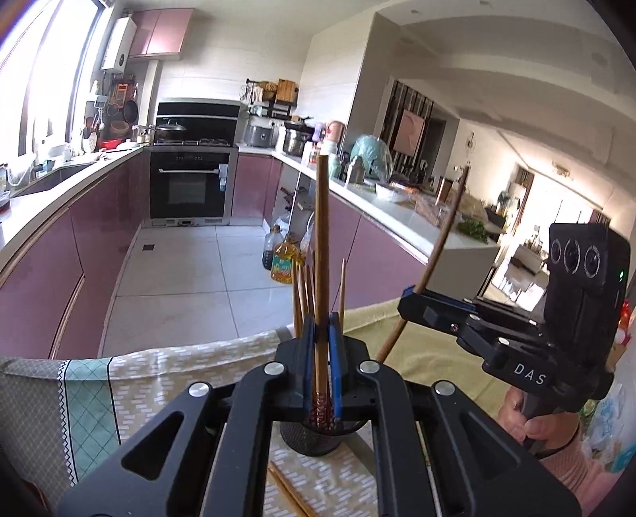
depth at the spot at [138, 226]:
1.75 m.
the spot at [489, 164] observed depth:
4.15 m.
viewer distance to the spot at [254, 126]:
2.06 m.
more distant of the spot at [117, 171] / the spot at [129, 197]:
The spot at [129, 197].
depth reading for the spot at [142, 144]:
1.58 m.
the spot at [284, 191] z-depth:
1.94 m.
